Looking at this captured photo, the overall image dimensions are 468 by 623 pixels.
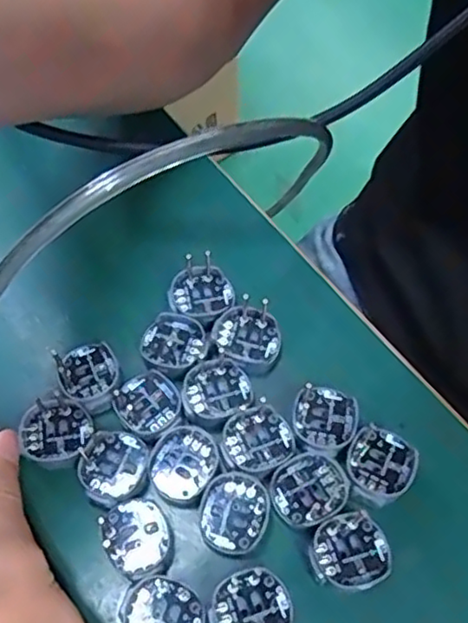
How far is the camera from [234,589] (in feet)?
0.73

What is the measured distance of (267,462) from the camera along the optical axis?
0.24 meters

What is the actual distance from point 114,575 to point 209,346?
9.5cm

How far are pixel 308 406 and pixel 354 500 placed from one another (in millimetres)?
39

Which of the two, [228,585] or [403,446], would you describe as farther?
[403,446]

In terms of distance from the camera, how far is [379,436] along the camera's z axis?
0.817ft

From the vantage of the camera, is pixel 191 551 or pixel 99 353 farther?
pixel 99 353

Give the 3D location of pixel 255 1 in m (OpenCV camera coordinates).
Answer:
(0.010, -0.156, 0.325)

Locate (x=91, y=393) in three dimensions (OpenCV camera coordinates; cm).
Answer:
(-5.8, 3.3, 25.6)

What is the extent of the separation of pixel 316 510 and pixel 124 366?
0.311 feet

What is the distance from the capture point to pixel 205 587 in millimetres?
222

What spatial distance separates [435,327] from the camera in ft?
1.42

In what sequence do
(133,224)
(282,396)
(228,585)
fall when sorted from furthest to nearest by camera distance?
(133,224), (282,396), (228,585)

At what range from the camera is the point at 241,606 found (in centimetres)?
21.9

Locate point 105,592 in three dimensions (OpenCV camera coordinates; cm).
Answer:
(-4.5, 9.8, 22.0)

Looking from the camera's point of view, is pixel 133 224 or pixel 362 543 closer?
pixel 362 543

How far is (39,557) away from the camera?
20.5 centimetres

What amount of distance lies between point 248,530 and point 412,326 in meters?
0.27

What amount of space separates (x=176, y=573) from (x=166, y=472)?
3.7 cm

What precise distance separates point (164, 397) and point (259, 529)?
0.06m

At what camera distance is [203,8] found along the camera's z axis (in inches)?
11.40

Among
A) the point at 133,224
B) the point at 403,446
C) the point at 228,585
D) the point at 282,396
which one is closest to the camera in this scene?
the point at 228,585

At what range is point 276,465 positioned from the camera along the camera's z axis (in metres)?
0.24
